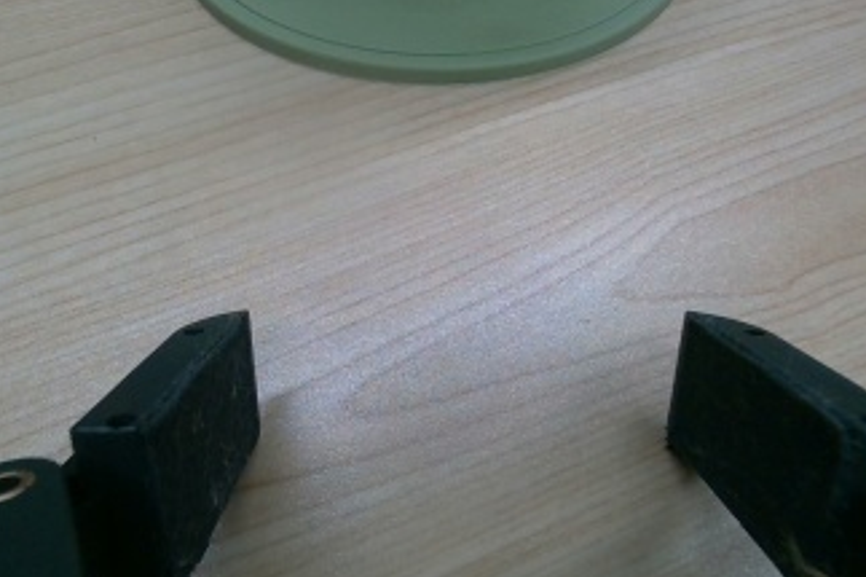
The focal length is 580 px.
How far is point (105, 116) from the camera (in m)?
0.143
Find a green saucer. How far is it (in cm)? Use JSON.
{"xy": [416, 38], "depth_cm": 15.1}
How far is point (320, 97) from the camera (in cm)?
14.6
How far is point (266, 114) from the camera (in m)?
0.143
